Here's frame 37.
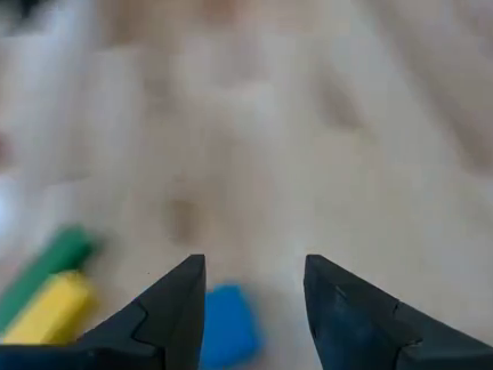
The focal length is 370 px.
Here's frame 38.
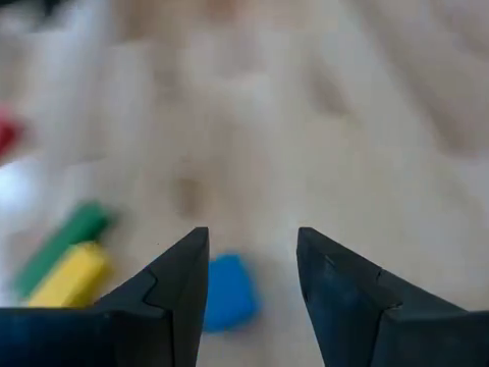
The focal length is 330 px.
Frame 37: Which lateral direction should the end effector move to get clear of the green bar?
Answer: right
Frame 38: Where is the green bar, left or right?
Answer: left
